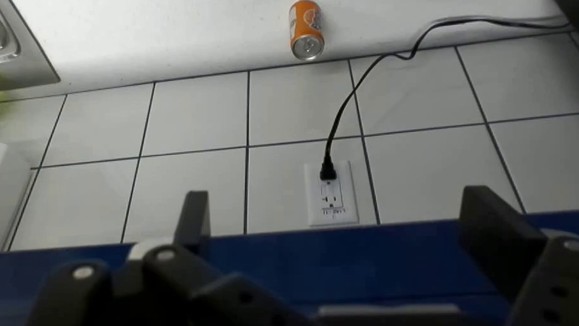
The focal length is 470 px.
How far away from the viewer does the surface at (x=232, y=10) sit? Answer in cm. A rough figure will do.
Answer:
approximately 83 cm
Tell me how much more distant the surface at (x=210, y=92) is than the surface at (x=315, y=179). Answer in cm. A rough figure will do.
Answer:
approximately 16 cm
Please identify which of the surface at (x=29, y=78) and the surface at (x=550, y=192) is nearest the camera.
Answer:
the surface at (x=550, y=192)
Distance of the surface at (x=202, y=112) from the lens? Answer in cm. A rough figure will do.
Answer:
approximately 88 cm
